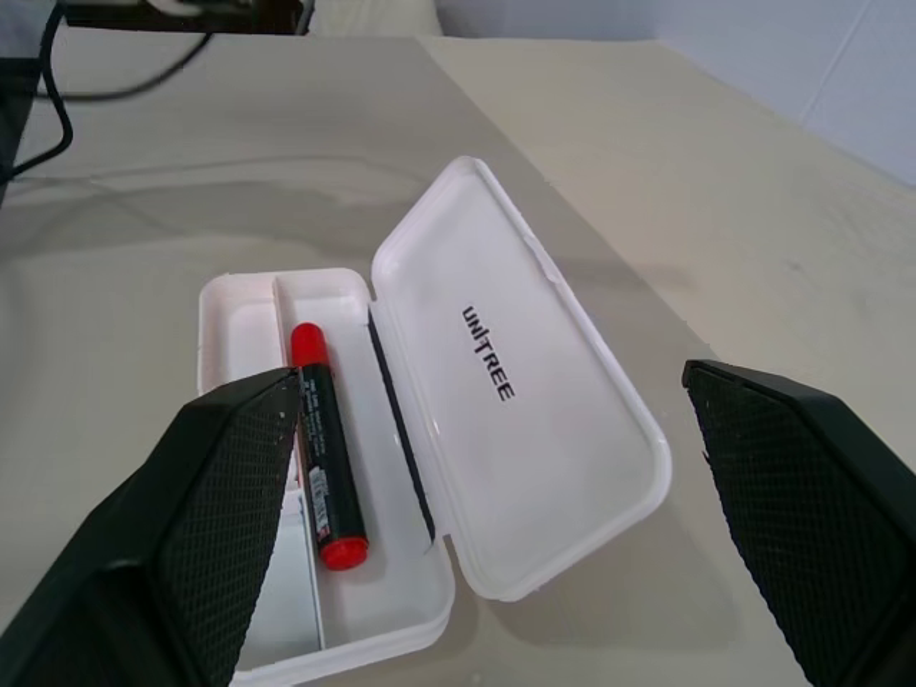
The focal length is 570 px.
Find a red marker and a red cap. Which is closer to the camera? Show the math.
Red marker: at (338, 528), depth ≈ 21.5 cm
Red cap: at (309, 347), depth ≈ 27.8 cm
Comparison: 21.5 < 27.8
Closer: red marker
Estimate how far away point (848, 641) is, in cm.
6.2
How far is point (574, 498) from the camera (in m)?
0.181
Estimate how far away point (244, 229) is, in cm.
35.7
